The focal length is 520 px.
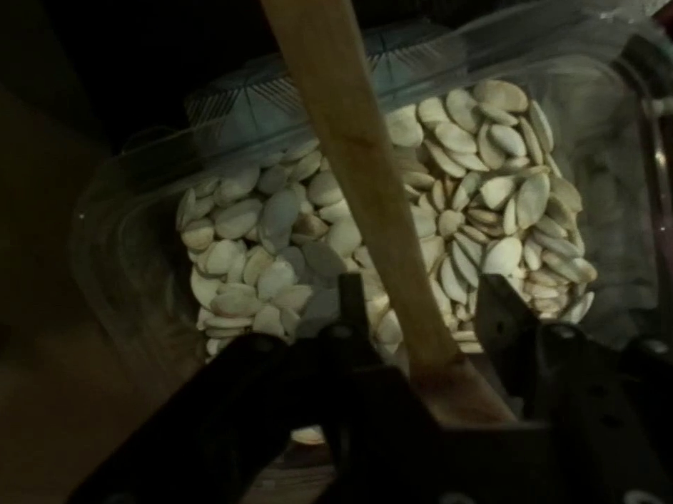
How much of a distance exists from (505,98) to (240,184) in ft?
0.338

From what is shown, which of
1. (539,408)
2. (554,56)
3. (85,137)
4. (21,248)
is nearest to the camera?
(539,408)

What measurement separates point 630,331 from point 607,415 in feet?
0.370

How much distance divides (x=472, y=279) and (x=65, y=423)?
0.698ft

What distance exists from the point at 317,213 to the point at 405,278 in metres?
0.064

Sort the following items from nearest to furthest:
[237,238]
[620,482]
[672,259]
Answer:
[620,482] → [672,259] → [237,238]

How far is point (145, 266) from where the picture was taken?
0.184 meters

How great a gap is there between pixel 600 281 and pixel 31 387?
0.253 m

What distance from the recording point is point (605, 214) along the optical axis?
0.185m

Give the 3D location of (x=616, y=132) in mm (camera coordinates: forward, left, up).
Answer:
(159, -83, 36)

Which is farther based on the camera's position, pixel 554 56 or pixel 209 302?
pixel 209 302

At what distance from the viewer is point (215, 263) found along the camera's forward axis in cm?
19.7

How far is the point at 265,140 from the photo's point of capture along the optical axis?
0.167 metres

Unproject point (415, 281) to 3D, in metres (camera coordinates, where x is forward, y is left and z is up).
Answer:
(0.150, -0.022, -0.008)

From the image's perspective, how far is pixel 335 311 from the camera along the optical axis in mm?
198

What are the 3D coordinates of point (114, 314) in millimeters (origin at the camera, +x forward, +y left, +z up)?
(170, 73, -20)

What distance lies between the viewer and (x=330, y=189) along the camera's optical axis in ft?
0.649

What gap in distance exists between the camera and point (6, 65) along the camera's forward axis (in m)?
0.272

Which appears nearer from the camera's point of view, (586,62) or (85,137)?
(586,62)

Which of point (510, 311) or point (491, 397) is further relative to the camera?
point (491, 397)

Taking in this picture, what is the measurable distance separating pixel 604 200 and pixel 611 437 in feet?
0.389

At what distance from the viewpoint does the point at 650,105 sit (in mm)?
140

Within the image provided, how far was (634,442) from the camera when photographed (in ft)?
0.273
